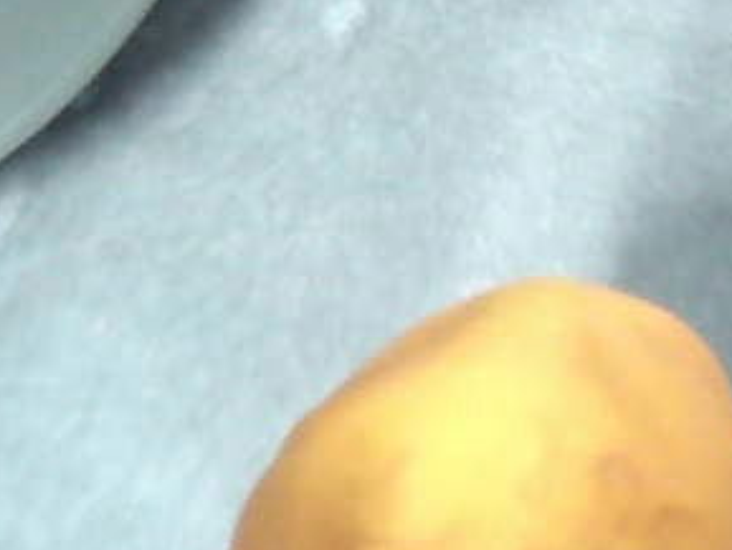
I'd like to know which is nearer the camera: the spot at pixel (566, 196) or the spot at pixel (479, 485).
spot at pixel (479, 485)
In terms of distance from the camera, by what margin does the spot at pixel (97, 89) exceed the spot at pixel (517, 351), in cm? Round it.
14
Please verify whether the lens is less than 18cm from the spot at pixel (591, 302).
yes
40cm: is the spot at pixel (105, 287) farther than that from the camera?
no
The spot at pixel (416, 221): less than 40cm from camera?
yes
